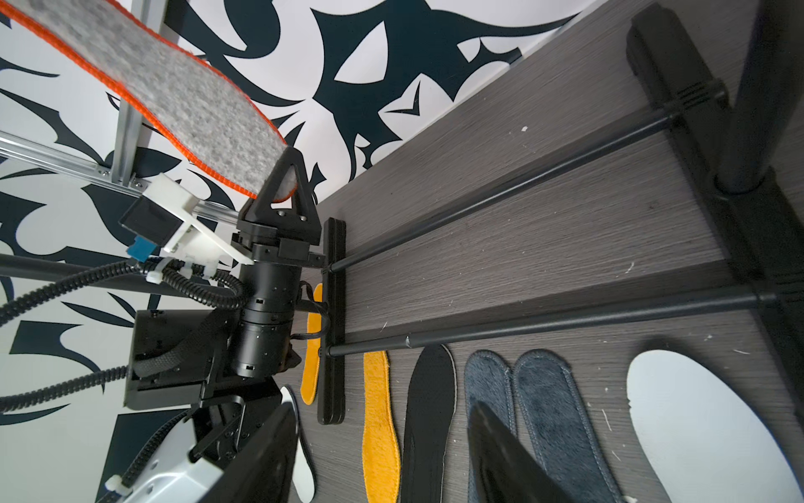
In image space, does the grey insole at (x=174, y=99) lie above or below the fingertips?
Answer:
Above.
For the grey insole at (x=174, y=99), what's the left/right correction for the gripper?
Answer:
Left 167 mm.
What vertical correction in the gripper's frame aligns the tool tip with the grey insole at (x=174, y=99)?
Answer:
Up 90 mm.
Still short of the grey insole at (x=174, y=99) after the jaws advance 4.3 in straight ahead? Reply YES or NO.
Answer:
YES.
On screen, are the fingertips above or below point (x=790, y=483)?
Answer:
Above.
